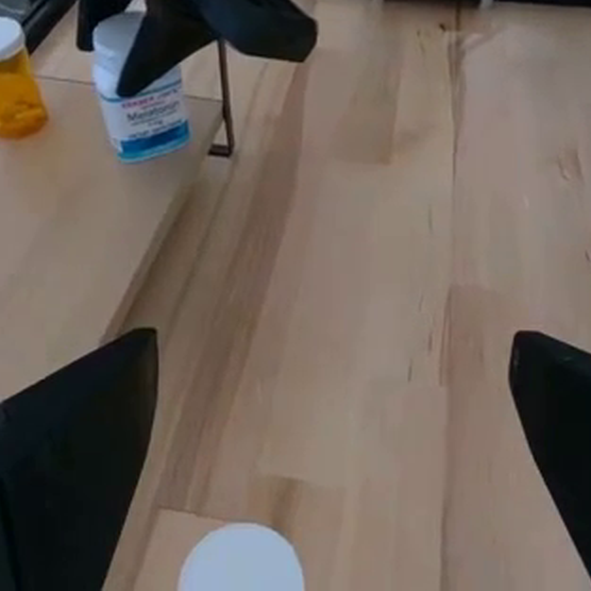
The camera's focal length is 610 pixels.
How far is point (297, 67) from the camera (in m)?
0.55
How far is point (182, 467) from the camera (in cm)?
31.1
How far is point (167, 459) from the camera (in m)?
0.31
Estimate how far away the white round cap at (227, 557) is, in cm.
22.2
